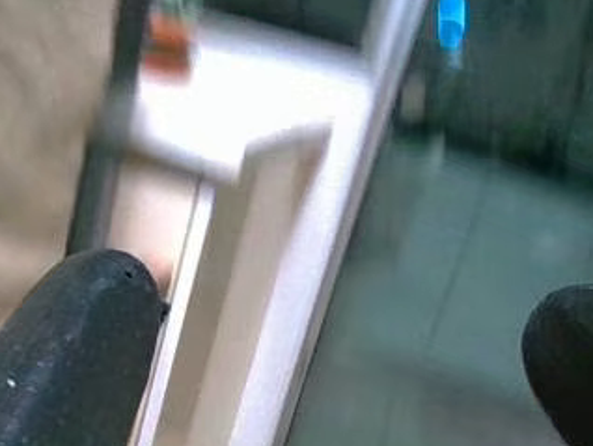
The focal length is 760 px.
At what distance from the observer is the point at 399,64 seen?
111.6 cm

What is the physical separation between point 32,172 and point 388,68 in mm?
741

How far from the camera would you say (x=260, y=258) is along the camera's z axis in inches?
39.82

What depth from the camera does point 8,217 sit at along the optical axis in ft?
1.472

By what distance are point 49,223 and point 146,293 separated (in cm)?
42.8

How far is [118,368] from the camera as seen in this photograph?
0.278 ft

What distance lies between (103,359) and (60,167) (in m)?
0.437

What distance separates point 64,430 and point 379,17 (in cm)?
109.8

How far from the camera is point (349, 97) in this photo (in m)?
1.117

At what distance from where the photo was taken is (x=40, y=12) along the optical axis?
16.42 inches

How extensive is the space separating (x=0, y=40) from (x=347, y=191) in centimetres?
78.3

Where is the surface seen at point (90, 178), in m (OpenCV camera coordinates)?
(-0.149, -0.031, 0.543)

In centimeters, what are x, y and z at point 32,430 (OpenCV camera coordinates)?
(-2.2, 1.7, 6.2)

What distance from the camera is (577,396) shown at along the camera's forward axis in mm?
89

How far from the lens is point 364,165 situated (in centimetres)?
115.0

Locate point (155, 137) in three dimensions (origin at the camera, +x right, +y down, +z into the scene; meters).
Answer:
(-0.139, -0.083, 0.745)

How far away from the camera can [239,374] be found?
1.134 m
